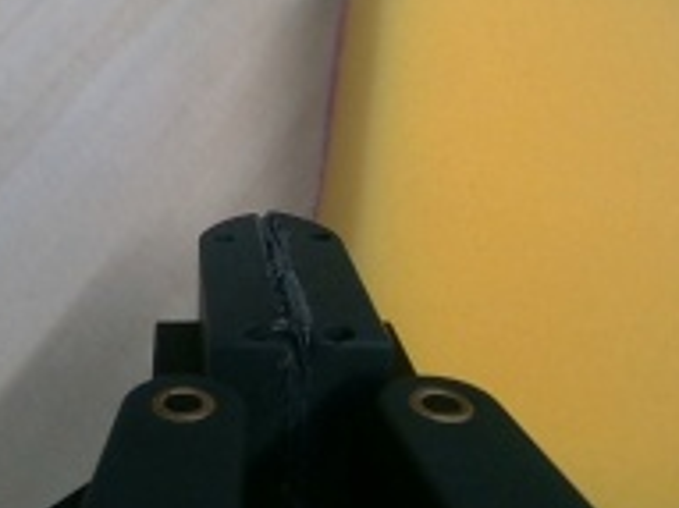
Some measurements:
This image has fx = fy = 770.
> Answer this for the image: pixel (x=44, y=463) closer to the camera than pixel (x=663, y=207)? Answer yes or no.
yes
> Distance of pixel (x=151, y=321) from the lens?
12.7 centimetres
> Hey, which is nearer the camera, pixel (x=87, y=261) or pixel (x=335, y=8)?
pixel (x=87, y=261)
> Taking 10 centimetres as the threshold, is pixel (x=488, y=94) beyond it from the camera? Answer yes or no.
yes
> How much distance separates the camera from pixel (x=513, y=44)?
13.7 centimetres
